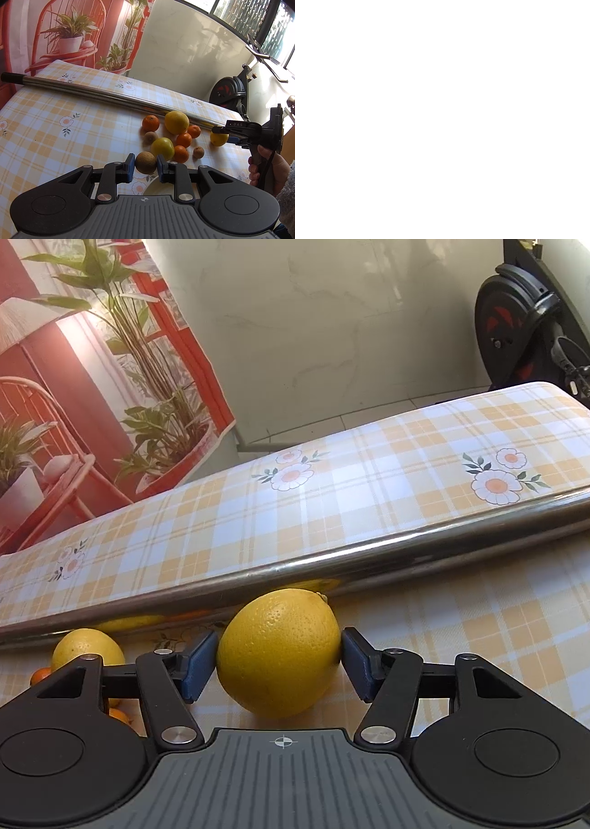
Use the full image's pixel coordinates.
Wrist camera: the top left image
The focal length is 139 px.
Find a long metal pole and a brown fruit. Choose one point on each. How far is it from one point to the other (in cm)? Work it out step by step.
Long metal pole: at (96, 92), depth ≈ 31.9 cm
Brown fruit: at (145, 162), depth ≈ 13.2 cm
Offset across the image ≈ 16.7 cm
Depth offset = 31.9 - 13.2 = 18.7 cm
Total distance = √(offset across the image² + depth offset²) = √(16.7² + 18.7²) = 25.1 cm
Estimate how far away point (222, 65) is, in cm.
132.3
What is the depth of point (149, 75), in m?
1.42
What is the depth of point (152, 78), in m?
1.44
